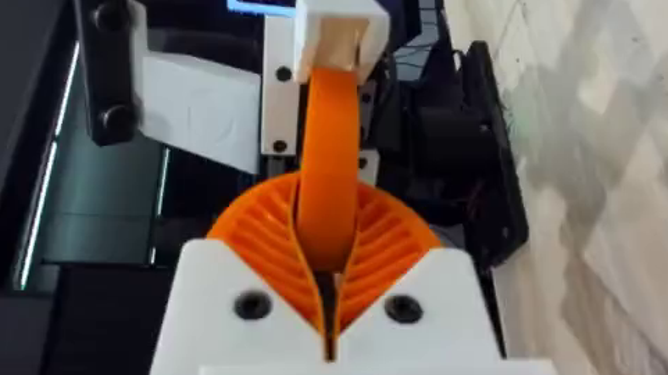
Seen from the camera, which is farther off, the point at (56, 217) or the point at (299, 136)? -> The point at (56, 217)
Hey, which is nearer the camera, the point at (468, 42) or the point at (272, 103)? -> The point at (272, 103)
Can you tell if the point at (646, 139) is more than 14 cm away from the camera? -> Yes
